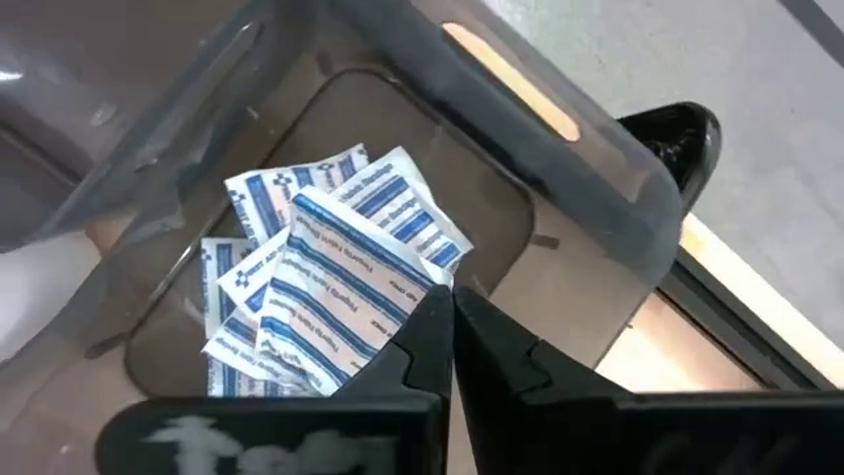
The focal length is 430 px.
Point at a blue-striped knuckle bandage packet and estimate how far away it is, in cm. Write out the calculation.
Location: (261, 190)
Endpoints: (237, 216), (367, 157)
Size in pixels = √((367 − 237)² + (216 − 157)²) = 143 px
Real size ≈ 5.3 cm
Distance = focal length × real size / size in pixels = 430 × 5.3 / 143 = 15.9 cm
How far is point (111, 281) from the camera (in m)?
0.178
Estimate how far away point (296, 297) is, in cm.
15.6
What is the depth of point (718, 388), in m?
0.225
